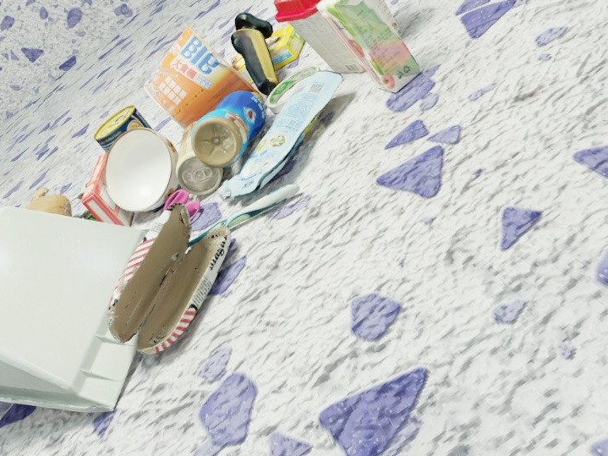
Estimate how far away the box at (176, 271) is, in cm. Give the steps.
Edge pixels: (186, 207), (116, 339)
True span ≈ 14.6 cm
Apparent span = sqrt((186 - 116)^2 + (339 - 207)^2) = 149 px
Focal length ≈ 780 px
Distance = focal length * true span / apparent span = 780 * 14.6 / 149 = 76.4 cm
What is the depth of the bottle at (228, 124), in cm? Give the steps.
Edge pixels: (196, 157), (262, 101)
True span ≈ 11.0 cm
Apparent span = sqrt((262 - 196)^2 + (157 - 101)^2) = 87 px
Distance = focal length * true span / apparent span = 780 * 11.0 / 87 = 98.6 cm
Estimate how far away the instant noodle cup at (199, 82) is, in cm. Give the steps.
Edge pixels: (185, 25), (254, 91)
True span ≈ 13.9 cm
Apparent span = sqrt((254 - 185)^2 + (91 - 25)^2) = 95 px
Distance = focal length * true span / apparent span = 780 * 13.9 / 95 = 114.1 cm
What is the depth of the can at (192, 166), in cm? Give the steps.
Edge pixels: (182, 135), (217, 188)
True span ≈ 8.1 cm
Apparent span = sqrt((217 - 182)^2 + (188 - 135)^2) = 64 px
Distance = focal length * true span / apparent span = 780 * 8.1 / 64 = 98.7 cm
